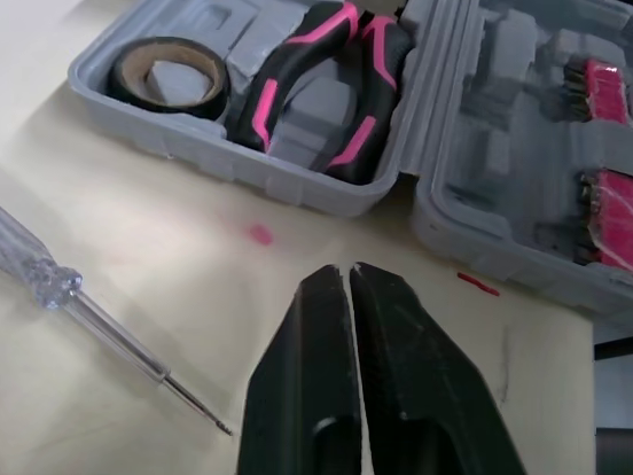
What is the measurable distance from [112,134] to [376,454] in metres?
0.144

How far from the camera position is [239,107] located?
16.5 centimetres

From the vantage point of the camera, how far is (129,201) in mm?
147

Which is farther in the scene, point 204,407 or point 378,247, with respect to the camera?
point 378,247

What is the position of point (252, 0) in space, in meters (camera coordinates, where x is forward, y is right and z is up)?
(0.204, -0.029, 0.109)

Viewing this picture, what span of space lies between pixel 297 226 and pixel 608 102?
150 millimetres

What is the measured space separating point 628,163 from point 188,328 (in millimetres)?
170

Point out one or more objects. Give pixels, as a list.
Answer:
- clear-handled screwdriver (5, 246)

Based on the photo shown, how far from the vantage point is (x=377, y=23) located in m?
0.193

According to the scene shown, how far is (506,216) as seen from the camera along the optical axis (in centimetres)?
16.8

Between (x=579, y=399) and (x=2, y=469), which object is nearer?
(x=2, y=469)

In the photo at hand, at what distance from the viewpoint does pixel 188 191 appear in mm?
154

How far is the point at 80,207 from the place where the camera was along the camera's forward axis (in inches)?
5.62

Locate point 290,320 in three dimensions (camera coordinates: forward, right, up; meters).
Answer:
(0.077, -0.004, -0.014)

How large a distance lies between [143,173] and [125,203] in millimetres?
14

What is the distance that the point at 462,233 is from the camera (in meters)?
0.139

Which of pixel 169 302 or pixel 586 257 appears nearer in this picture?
pixel 169 302

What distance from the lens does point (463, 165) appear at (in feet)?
0.578
